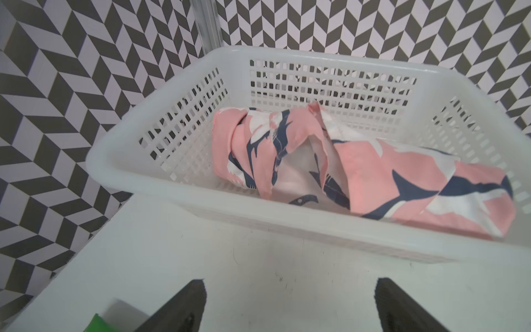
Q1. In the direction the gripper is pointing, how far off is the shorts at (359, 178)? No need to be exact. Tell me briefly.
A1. Something like 69 millimeters.

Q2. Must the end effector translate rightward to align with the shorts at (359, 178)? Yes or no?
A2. Yes.

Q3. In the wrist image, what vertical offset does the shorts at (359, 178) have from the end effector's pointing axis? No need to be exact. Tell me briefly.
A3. 17 millimeters up.

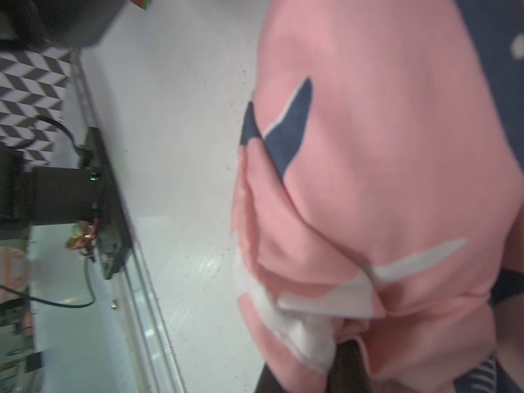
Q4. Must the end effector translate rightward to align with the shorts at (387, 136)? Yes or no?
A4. Yes.

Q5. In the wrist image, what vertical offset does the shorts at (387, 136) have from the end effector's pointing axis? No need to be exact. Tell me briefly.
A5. 69 millimeters up.

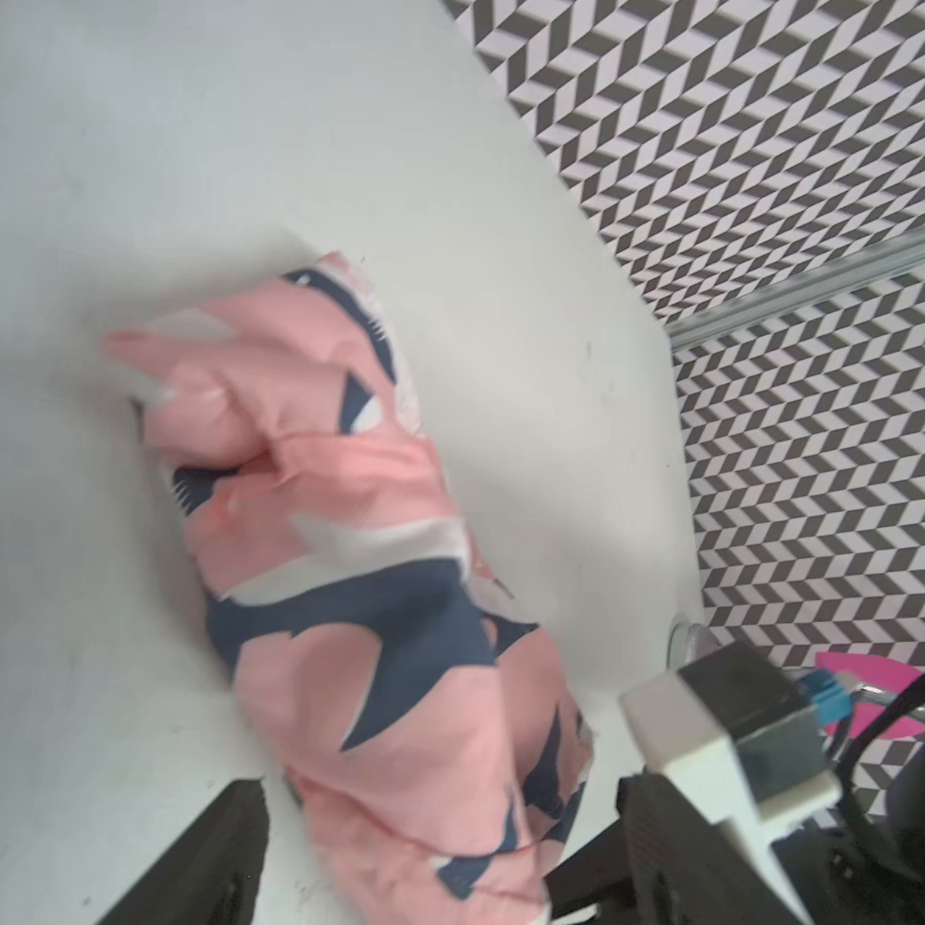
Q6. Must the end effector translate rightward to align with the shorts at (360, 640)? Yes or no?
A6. No.

